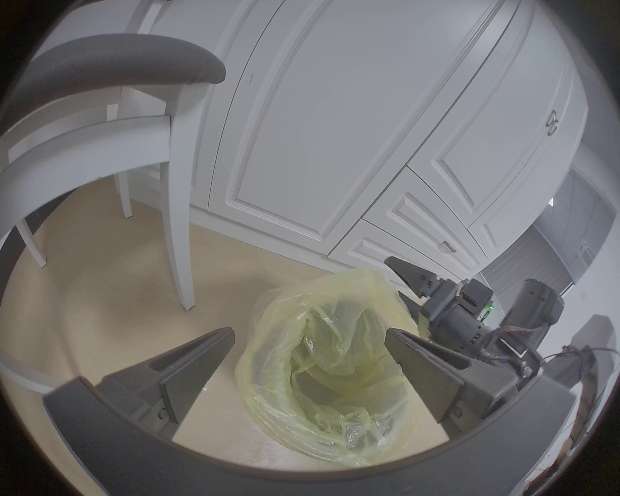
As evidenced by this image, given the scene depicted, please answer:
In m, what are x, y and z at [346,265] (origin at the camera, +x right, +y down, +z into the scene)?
(0.138, 0.064, 0.620)

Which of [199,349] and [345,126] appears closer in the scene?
[199,349]

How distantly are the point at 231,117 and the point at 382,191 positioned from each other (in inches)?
15.52

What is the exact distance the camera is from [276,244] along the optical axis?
1.780ft

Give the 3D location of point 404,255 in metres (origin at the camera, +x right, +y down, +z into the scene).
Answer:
(0.351, 0.026, 0.569)

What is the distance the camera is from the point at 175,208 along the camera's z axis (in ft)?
0.489

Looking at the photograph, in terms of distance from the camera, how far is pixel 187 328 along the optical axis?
0.979 feet

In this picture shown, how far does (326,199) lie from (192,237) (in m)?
0.415

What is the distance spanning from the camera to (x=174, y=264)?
0.211 m

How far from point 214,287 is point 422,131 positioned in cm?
63.0

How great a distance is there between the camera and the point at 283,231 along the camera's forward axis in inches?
19.43

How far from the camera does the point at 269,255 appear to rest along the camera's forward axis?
1.848 feet

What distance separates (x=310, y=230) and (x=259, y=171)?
0.219 metres

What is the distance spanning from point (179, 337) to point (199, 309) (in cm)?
8.1

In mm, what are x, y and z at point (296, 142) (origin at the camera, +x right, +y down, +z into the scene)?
(-27, -225, 319)

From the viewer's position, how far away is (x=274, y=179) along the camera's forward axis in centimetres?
38.0

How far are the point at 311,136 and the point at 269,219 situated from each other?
246 millimetres

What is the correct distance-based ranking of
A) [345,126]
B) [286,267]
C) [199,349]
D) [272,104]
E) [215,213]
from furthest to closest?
[286,267] > [215,213] > [345,126] > [272,104] > [199,349]

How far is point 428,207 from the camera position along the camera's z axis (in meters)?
0.420

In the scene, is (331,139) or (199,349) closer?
(199,349)

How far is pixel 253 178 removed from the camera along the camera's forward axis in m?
0.376

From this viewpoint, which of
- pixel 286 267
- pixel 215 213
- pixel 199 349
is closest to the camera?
pixel 199 349

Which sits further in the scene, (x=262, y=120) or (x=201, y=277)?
(x=201, y=277)
